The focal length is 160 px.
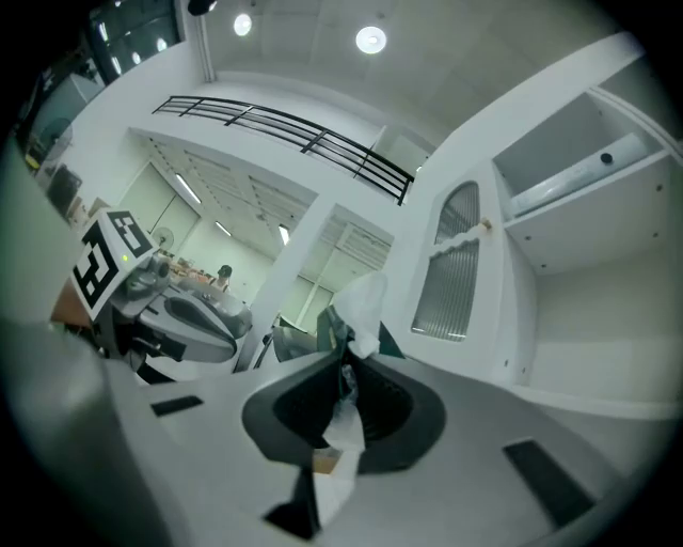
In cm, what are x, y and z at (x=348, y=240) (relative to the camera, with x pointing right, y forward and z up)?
(6.9, 275.1, 55.2)

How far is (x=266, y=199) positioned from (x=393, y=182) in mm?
2329

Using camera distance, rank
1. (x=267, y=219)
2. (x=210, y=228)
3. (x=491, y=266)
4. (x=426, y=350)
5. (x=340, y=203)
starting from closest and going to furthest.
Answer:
(x=491, y=266)
(x=426, y=350)
(x=340, y=203)
(x=267, y=219)
(x=210, y=228)

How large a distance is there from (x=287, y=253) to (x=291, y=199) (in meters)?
1.504

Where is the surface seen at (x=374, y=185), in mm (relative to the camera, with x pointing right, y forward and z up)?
(434, 2181, 1284)

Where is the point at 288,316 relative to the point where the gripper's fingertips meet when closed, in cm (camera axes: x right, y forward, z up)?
(-222.9, 605.3, -171.0)

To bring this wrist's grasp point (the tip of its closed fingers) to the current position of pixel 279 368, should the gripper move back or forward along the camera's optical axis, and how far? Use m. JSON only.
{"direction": "back", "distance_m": 0.034}

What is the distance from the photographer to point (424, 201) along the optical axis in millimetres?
1417

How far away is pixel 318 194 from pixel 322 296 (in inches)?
204.52

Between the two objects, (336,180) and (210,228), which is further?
(210,228)

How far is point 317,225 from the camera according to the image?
1.584m

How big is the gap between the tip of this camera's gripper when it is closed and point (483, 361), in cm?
26.1

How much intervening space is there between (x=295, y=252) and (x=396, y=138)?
3238mm

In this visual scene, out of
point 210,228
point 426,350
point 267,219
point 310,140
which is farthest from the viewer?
point 210,228

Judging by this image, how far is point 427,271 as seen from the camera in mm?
472

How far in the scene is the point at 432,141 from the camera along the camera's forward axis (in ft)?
7.933

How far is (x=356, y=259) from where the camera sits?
10.648ft

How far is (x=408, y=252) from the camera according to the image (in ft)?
4.143

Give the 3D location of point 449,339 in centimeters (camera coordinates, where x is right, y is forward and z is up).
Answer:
(21.8, 28.6, -13.8)

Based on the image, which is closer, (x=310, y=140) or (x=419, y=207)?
(x=419, y=207)

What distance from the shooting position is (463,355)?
232 mm

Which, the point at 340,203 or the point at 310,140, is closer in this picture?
the point at 340,203

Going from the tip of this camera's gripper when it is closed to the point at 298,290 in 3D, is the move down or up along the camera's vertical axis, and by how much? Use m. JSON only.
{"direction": "down", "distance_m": 0.643}

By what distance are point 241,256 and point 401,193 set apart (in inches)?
229.81

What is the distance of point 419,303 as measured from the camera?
1.436 feet

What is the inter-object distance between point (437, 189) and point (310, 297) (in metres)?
5.767

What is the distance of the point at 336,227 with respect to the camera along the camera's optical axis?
2.391 metres
